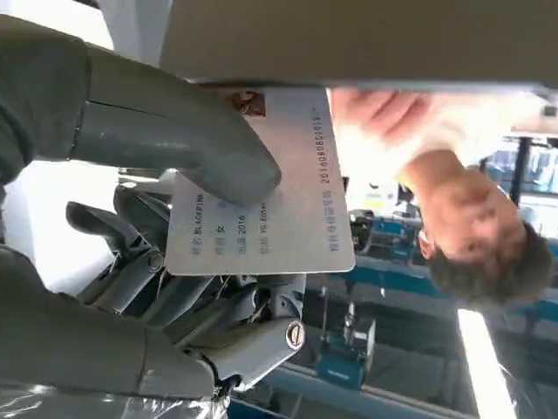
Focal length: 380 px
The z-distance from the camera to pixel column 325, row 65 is 13.2 centimetres.
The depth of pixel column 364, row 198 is 152.1 centimetres.
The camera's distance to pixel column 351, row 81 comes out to 12.9 centimetres.
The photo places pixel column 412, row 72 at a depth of 12.2 centimetres.
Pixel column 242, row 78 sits 14.1 centimetres from the camera.
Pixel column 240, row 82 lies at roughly 14.2 centimetres from the camera.
